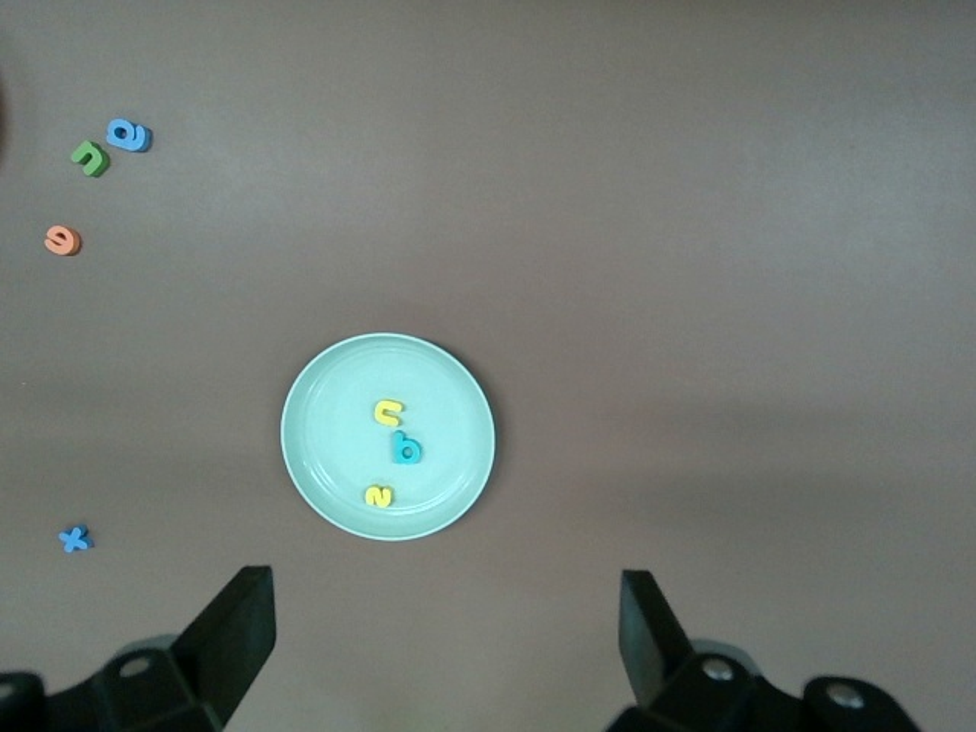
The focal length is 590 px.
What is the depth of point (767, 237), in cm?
52.9
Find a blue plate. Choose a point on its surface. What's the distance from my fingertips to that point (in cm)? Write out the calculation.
Where the fingertips would meet: at (452, 583), depth ~ 16.4 cm
Blue plate: at (346, 453), depth ~ 56.9 cm
Forward = object depth - fingertip depth = 56.9 - 16.4 = 40.5 cm
Right of the fingertips ~ -12.9 cm
Down from the fingertips ~ 2.2 cm
Distance = sqrt(forward**2 + right**2 + down**2) = sqrt(40.5**2 + (-12.9)**2 + 2.2**2) = 42.6 cm
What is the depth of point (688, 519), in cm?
57.7
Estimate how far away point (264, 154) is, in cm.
52.8
